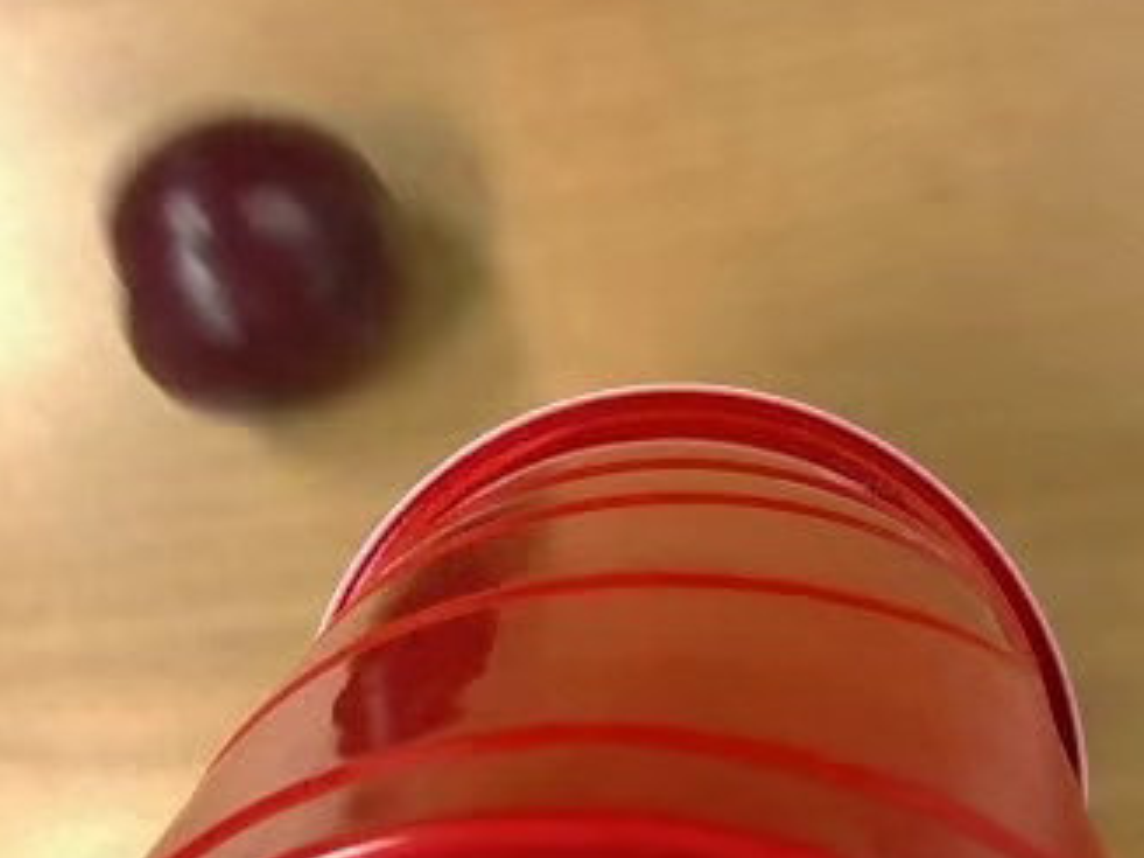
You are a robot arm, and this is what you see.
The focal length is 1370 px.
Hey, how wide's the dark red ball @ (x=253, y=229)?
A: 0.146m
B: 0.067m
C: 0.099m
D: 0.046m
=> D
